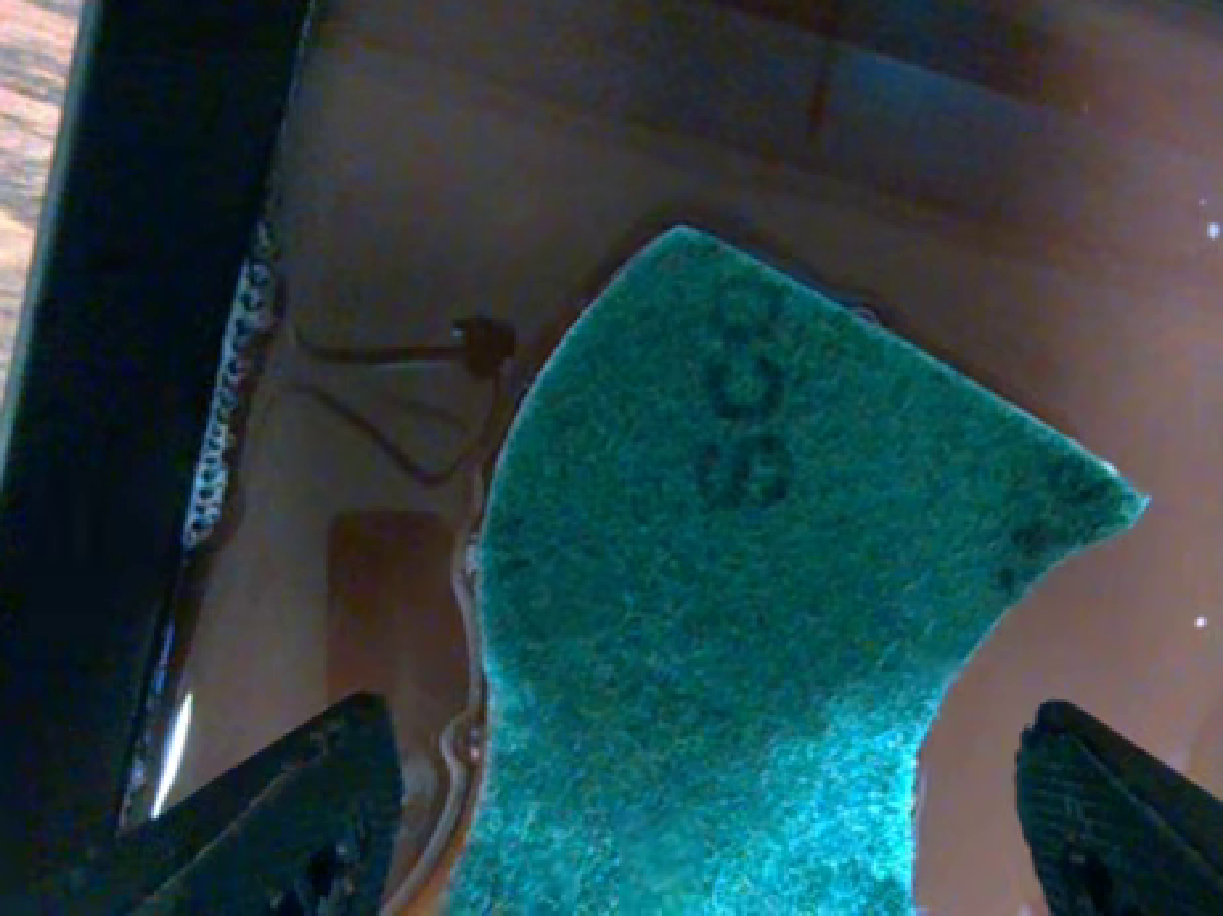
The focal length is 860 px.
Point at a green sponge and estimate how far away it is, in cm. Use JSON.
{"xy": [758, 599], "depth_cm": 9.9}
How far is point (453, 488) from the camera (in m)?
0.114
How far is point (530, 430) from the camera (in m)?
0.097
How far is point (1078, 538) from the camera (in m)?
0.105
